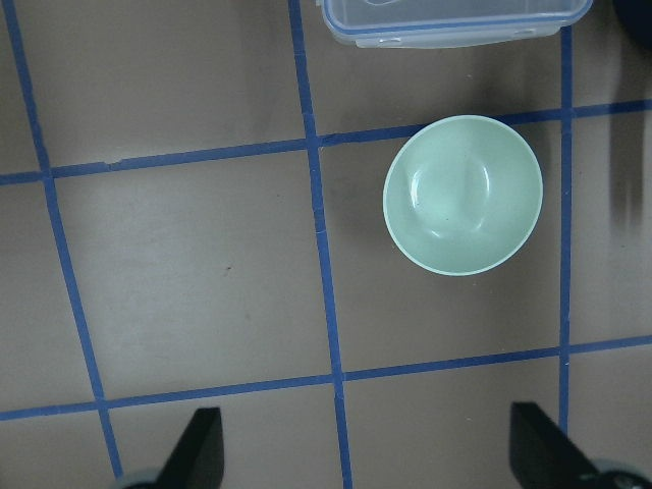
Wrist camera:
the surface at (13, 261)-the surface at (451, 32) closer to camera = surface at (451, 32)
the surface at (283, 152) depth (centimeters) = 43.4
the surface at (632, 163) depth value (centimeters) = 44.5
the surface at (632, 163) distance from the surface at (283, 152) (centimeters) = 32.7
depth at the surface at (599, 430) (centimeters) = 51.1
